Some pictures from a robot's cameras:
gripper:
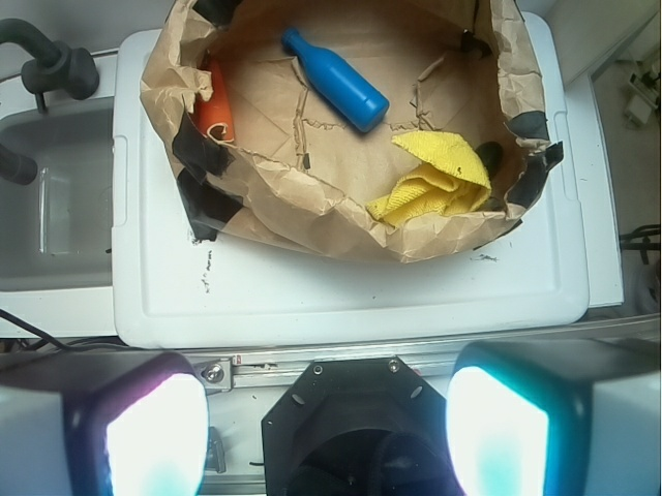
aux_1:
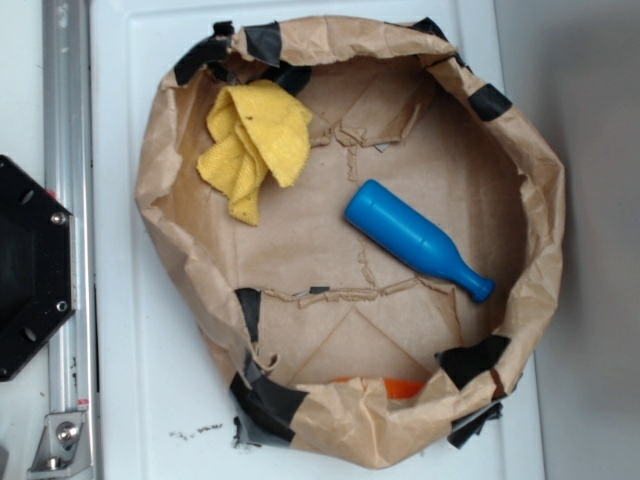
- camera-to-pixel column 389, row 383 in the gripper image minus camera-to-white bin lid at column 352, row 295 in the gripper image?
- About -1.9 inches
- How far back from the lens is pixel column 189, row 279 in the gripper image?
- About 12.1 inches
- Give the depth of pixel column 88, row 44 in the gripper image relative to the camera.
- About 13.3 inches
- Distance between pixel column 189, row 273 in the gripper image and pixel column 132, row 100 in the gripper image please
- About 7.1 inches
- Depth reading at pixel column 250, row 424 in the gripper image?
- About 11.9 inches
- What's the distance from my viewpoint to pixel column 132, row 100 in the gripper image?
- About 12.7 inches
